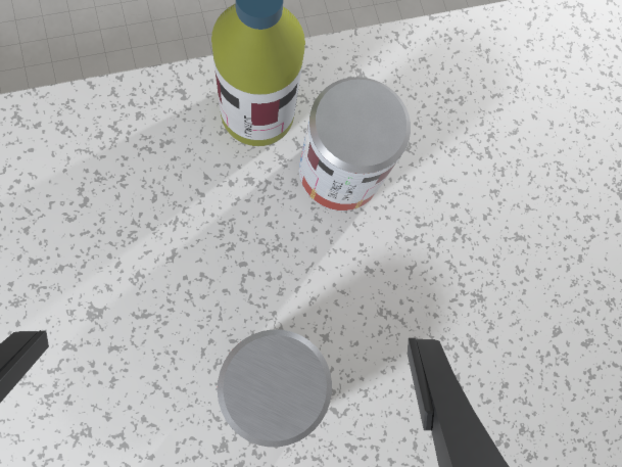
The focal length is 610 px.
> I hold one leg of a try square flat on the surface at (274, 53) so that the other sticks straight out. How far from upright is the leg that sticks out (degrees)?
60°
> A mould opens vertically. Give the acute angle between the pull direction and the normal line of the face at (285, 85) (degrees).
90°
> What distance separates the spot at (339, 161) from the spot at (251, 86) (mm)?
81 mm
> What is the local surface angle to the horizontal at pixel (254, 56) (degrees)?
60°
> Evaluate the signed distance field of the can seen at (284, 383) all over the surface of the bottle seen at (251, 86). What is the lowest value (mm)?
168 mm
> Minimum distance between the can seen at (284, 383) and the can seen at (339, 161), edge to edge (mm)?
119 mm
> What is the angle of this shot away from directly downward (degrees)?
14°
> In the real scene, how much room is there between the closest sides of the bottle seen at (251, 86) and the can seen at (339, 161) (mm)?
21 mm
